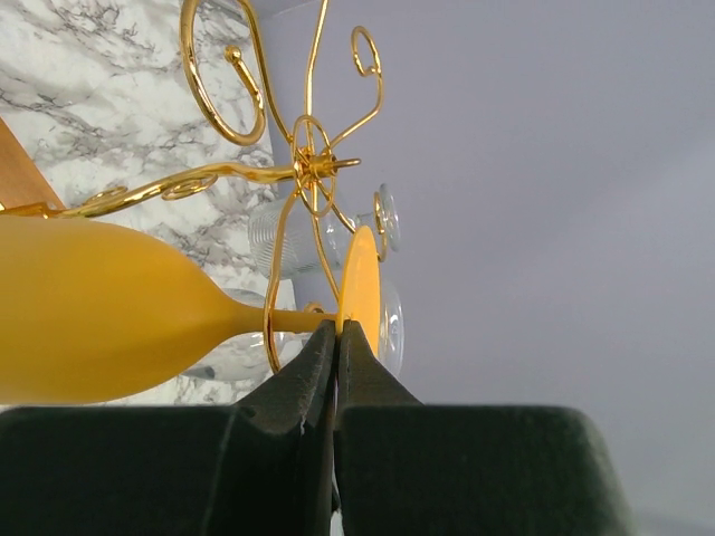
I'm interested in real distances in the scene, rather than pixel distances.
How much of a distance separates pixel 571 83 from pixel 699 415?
574 millimetres

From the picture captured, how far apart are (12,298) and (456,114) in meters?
0.727

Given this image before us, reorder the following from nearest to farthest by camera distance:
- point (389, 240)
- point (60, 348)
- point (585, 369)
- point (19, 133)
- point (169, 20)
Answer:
point (60, 348)
point (389, 240)
point (19, 133)
point (169, 20)
point (585, 369)

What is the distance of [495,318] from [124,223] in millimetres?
605

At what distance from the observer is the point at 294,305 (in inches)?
34.16

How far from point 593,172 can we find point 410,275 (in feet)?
1.144

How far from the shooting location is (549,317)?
75.5cm

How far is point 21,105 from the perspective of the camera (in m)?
0.407

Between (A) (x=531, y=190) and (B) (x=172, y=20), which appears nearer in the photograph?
(B) (x=172, y=20)

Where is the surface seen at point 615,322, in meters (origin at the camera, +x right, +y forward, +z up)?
(0.420, 0.719, -0.081)

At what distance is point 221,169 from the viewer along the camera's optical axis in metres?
0.301

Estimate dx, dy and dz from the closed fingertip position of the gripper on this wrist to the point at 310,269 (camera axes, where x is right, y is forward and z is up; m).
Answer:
(-0.036, 0.216, 0.022)

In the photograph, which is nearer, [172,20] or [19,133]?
[19,133]

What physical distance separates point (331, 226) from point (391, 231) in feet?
0.160

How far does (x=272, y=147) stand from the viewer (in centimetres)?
83.8

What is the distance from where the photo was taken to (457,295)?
803mm

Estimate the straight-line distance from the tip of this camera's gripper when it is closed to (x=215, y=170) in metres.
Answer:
0.202

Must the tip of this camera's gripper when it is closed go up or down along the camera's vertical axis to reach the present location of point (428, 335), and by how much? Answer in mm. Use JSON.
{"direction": "down", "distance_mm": 100}

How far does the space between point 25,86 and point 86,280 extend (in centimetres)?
41.0

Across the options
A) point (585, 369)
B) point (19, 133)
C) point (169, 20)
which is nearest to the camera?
point (19, 133)

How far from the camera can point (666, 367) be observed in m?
0.707

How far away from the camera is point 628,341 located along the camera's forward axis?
718 mm

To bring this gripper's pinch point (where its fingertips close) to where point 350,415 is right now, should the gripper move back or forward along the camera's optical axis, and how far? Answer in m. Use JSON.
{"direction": "back", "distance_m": 0.115}

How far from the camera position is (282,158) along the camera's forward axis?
2.788ft

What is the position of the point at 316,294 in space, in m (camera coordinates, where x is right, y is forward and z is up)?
(-0.090, 0.886, -0.042)

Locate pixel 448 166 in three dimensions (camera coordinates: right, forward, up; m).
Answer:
(0.152, 0.765, 0.186)
